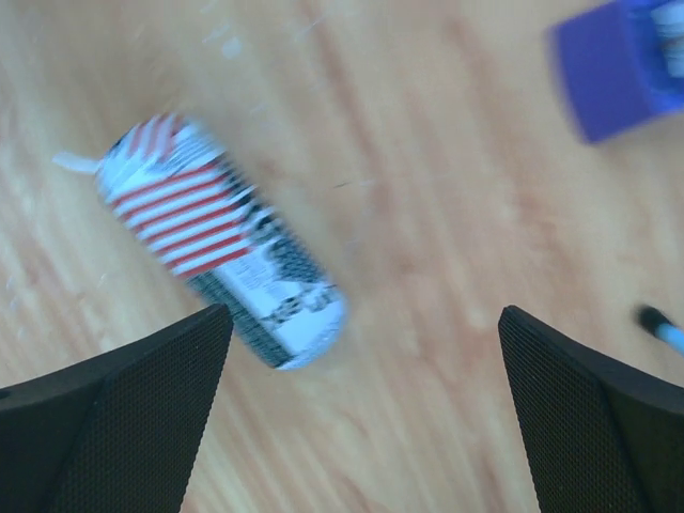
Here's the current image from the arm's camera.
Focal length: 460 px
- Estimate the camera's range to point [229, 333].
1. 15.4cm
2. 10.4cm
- 1
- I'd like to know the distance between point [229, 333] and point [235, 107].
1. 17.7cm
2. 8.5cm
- 1
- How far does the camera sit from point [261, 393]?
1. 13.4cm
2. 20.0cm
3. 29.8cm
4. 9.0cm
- 3
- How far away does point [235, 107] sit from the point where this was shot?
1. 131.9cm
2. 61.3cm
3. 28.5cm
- 3
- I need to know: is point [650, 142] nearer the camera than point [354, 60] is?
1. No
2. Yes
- 1
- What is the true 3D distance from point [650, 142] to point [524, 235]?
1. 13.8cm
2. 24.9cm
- 1
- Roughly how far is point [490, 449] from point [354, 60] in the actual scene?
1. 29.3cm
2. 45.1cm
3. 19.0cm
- 1
